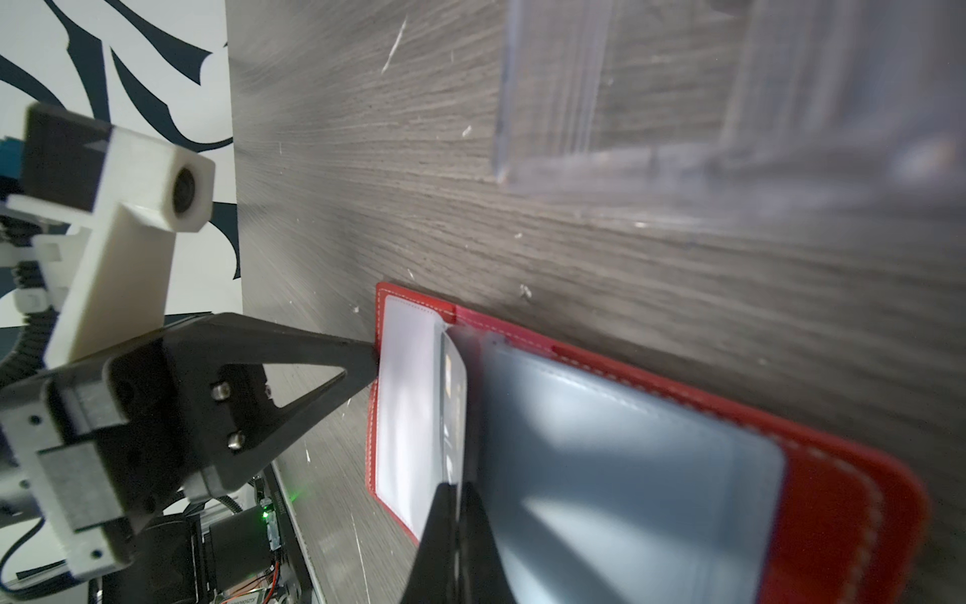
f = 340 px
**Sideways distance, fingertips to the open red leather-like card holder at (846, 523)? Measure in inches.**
2.3 right

